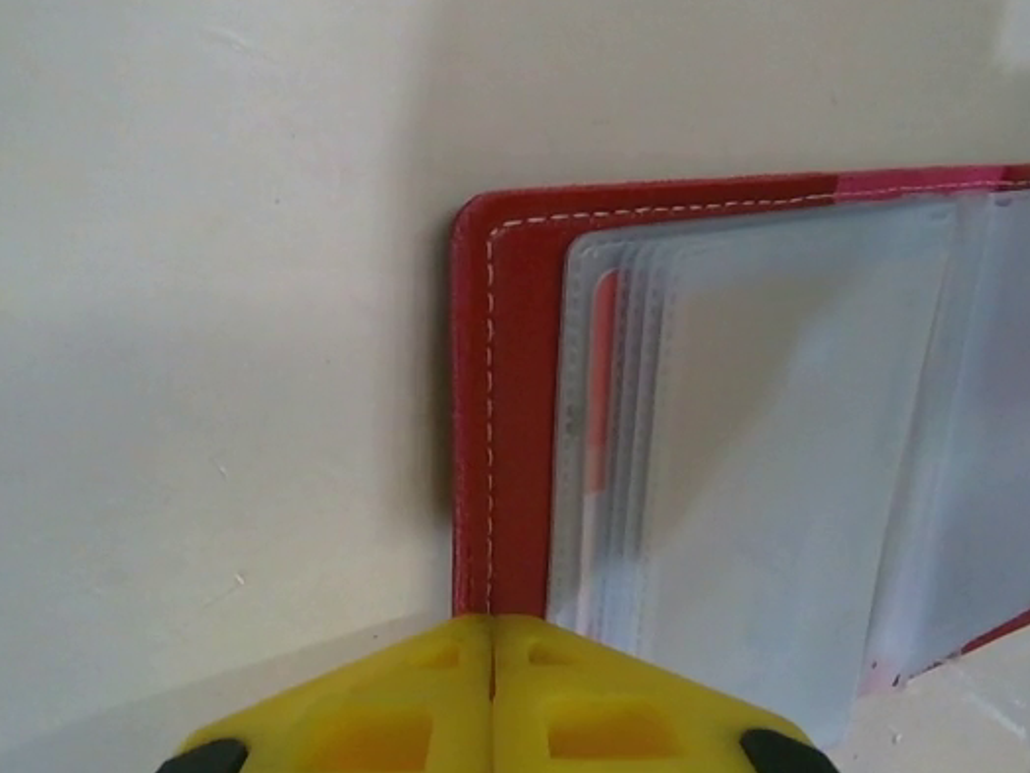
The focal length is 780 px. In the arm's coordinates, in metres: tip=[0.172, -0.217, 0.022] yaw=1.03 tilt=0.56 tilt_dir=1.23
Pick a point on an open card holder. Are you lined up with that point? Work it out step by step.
Open card holder: at (510, 447)
Spot straight below the gripper: (464, 622)
Gap right in the picture ~ 0.002 m
Gap up in the picture ~ 0.028 m
Picture right, in the arm's axes = (cos(yaw), sin(yaw)) = (cos(1.03), sin(1.03)) = (0.515, 0.857)
Picture up, in the arm's axes = (-sin(yaw), cos(yaw)) = (-0.857, 0.515)
Move = gap right * picture right + gap up * picture up = 0.002 * (0.515, 0.857) + 0.028 * (-0.857, 0.515) = (-0.023, 0.016) m
Goal = tip + move = (0.172, -0.217) + (-0.023, 0.016) = (0.149, -0.201) m
Distance to move = sqrt((-0.023)**2 + 0.016**2) = 0.028 m
Lined up (within 0.02 m)? 0.028 >= 0.02, so no
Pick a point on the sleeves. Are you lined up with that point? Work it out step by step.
Sleeves: at (795, 467)
Spot straight below the gripper: (464, 622)
Gap right in the picture ~ 0.045 m
Gap up in the picture ~ 0.016 m
Picture right, in the arm's axes = (cos(yaw), sin(yaw)) = (cos(1.03), sin(1.03)) = (0.515, 0.857)
Picture up, in the arm's axes = (-sin(yaw), cos(yaw)) = (-0.857, 0.515)
Move = gap right * picture right + gap up * picture up = 0.045 * (0.515, 0.857) + 0.016 * (-0.857, 0.515) = (0.009, 0.047) m
Goal = tip + move = (0.172, -0.217) + (0.009, 0.047) = (0.181, -0.170) m
Distance to move = sqrt(0.009**2 + 0.047**2) = 0.048 m
Lined up (within 0.02 m)? 0.048 >= 0.02, so no
